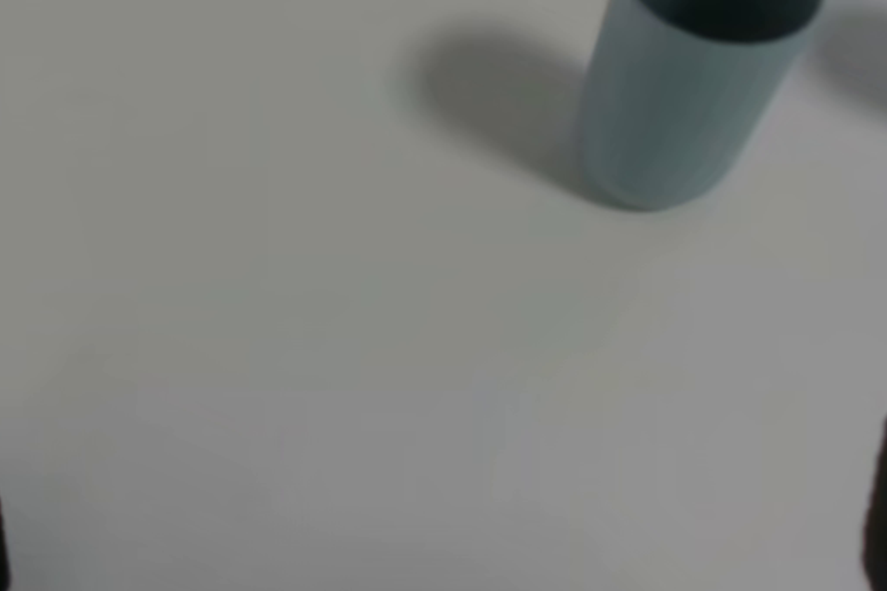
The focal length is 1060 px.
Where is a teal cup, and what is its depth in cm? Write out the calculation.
Position in the image: (696, 54)
Edge pixels: (598, 35), (777, 86)
Size in the image = sqrt((777 - 598)^2 + (86 - 35)^2) = 186 px
Physical size ≈ 5.8 cm
Distance from the camera = focal length * physical size / size in the image = 1060 * 5.8 / 186 = 33.1 cm
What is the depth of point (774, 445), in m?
0.328
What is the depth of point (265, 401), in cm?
32.8
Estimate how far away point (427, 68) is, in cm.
42.5
